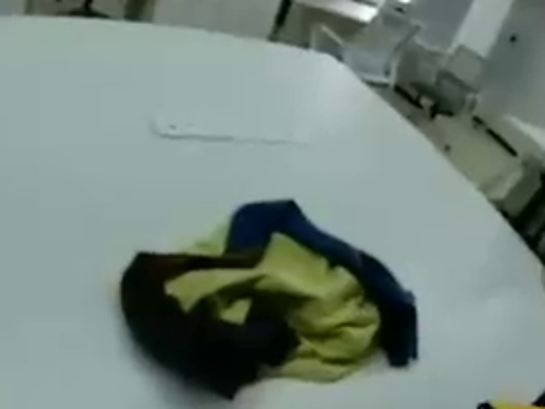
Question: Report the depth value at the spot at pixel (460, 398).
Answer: I'd say 41.7 centimeters.

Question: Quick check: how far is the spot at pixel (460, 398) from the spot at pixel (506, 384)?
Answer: Roughly 10.6 centimeters in a straight line.

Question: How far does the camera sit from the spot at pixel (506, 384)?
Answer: Roughly 45.9 centimeters from the viewpoint.

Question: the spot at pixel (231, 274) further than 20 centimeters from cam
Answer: yep

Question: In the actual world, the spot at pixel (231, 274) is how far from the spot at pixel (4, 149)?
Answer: approx 35.6 centimeters

